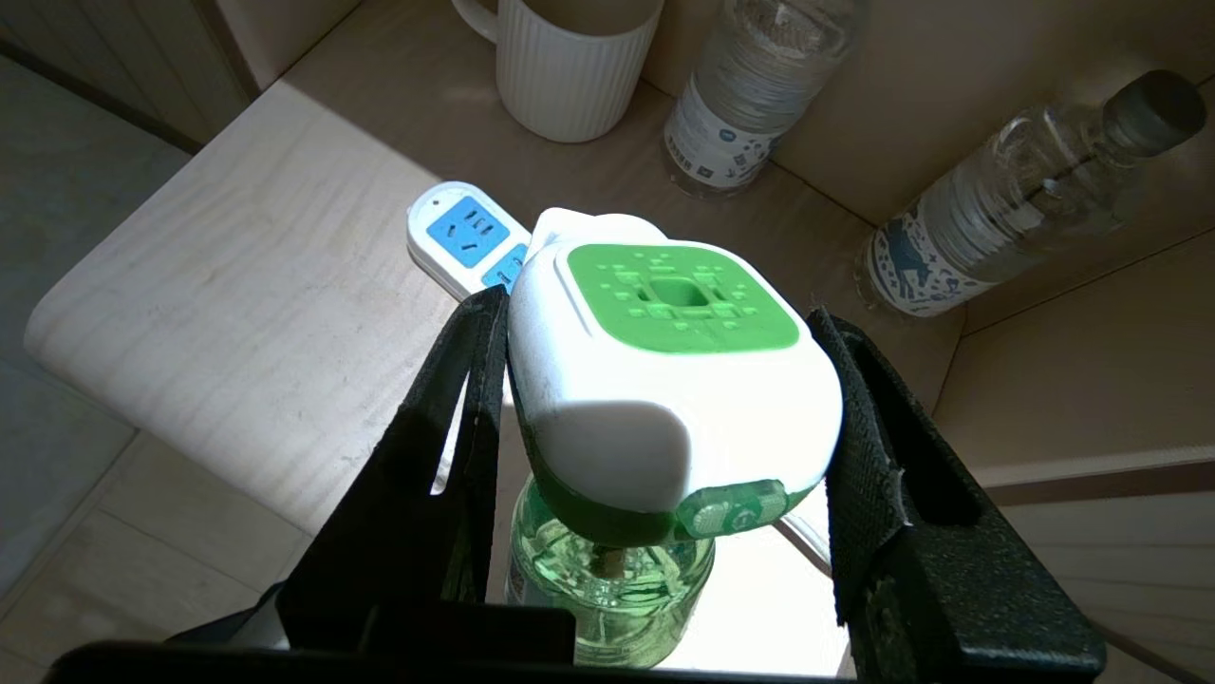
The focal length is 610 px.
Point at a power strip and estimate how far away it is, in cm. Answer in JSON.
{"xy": [470, 243], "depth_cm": 34.7}
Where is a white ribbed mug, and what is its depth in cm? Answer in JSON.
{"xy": [571, 41], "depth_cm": 33.0}
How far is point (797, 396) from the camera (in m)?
0.092
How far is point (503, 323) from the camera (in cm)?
11.5
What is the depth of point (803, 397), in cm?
9.3
